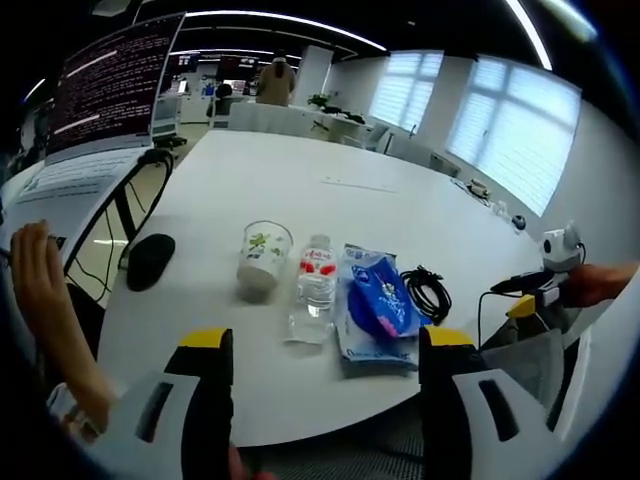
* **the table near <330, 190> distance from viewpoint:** 57.5 cm.
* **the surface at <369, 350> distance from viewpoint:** 22.3 cm.
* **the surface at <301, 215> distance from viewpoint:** 43.9 cm.
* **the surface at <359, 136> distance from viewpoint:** 309.3 cm.
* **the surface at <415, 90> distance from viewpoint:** 280.3 cm.
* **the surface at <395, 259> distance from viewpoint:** 40.4 cm.
